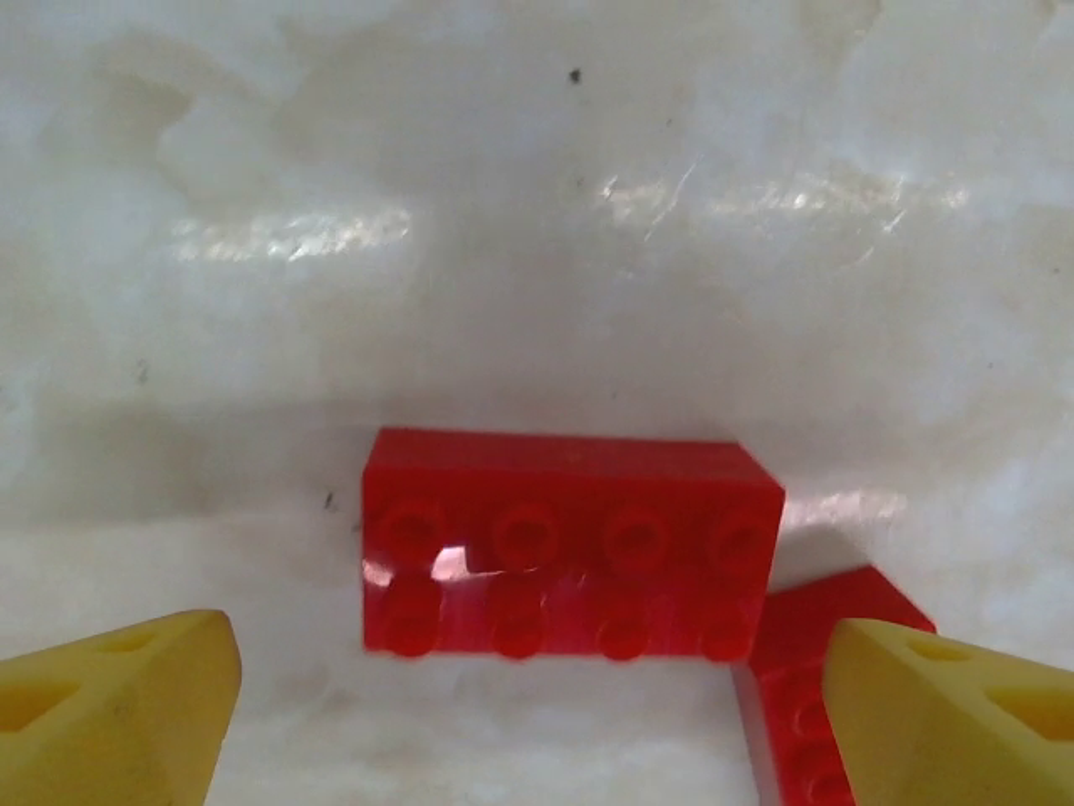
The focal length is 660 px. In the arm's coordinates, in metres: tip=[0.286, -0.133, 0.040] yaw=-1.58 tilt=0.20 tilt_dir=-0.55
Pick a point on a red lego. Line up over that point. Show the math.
Red lego: at (516, 546)
Spot straight below the gripper: (526, 621)
Error right in the image ~ -0.002 m
Error up in the image ~ 0.013 m
Image right, in the arm's axes = (cos(yaw), sin(yaw)) = (cos(-1.58), sin(-1.58)) = (-0.009, -1.000)
Image up, in the arm's axes = (-sin(yaw), cos(yaw)) = (1.000, -0.009)
Move = error right * image right + error up * image up = -0.002 * (-0.009, -1.000) + 0.013 * (1.000, -0.009) = (0.013, 0.002) m
New position = tip + move = (0.286, -0.133) + (0.013, 0.002) = (0.299, -0.131) m
Distance to move = sqrt(0.013**2 + 0.002**2) = 0.013 m
Already lined up (within 0.02 m)? 0.013 < 0.02, so yes
